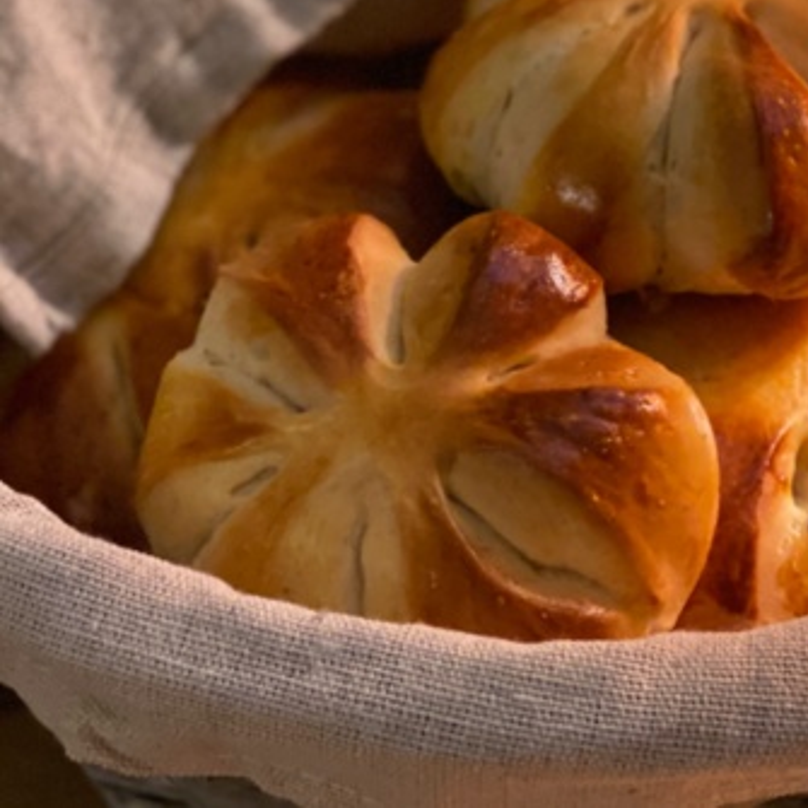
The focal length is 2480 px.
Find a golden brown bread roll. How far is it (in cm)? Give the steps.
Location: (432, 440)
Edges: (162, 382), (717, 498)
Apparent span = sqrt((717 - 162)^2 + (498 - 382)^2) = 567 px
Physical span: about 9.5 cm
Distance = focal length * physical span / apparent span = 2480 * 9.5 / 567 = 41.6 cm
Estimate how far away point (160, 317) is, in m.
0.490
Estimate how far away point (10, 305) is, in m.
0.475
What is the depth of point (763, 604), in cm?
42.9
